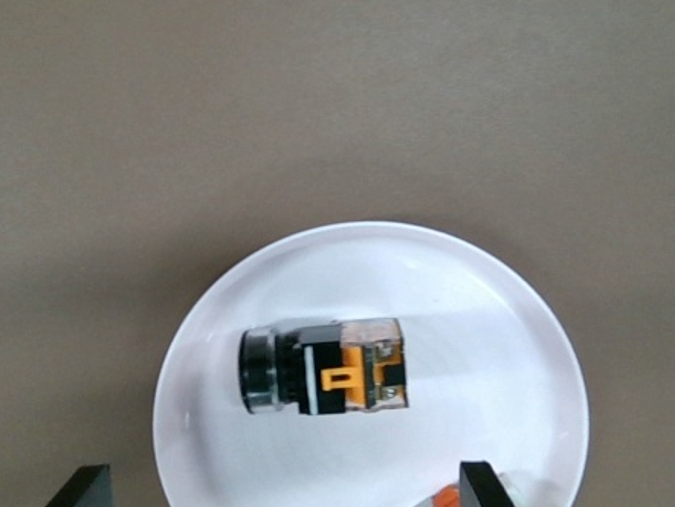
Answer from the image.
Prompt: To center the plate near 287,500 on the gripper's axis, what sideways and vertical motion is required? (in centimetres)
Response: left by 0.5 cm, then down by 6.3 cm

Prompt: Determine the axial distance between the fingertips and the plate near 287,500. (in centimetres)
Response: approx. 10.0 cm

